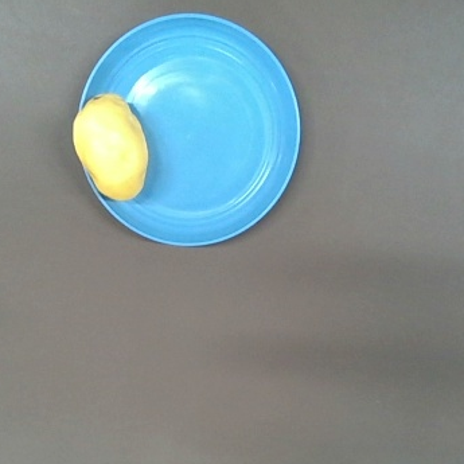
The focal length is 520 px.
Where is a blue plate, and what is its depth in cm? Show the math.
Location: (209, 93)
Opposite edges: (179, 15), (204, 244)
Size in pixels = sqrt((204 - 179)**2 + (244 - 15)**2) = 230 px
Actual size ~ 20.3 cm
Depth = focal length * actual size / size in pixels = 520 * 20.3 / 230 = 45.9 cm
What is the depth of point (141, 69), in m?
0.466
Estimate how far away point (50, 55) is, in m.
0.468
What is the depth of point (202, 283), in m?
0.534
